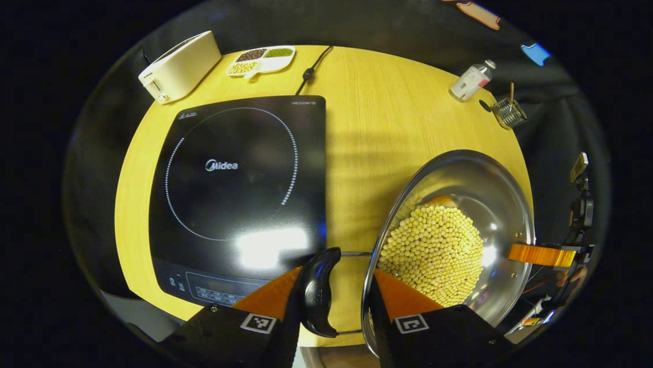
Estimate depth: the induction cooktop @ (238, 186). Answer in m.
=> It's roughly 0.204 m from the lens.
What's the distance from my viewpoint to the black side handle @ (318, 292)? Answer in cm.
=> It's about 10.0 cm away.
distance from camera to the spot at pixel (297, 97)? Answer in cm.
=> Its depth is about 24.7 cm.
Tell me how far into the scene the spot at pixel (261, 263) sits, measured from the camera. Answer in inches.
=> Maybe 7.2 in.
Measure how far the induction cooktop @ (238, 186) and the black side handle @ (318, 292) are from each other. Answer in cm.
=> It's about 16.4 cm.
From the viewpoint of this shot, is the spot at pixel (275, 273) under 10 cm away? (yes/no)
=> no
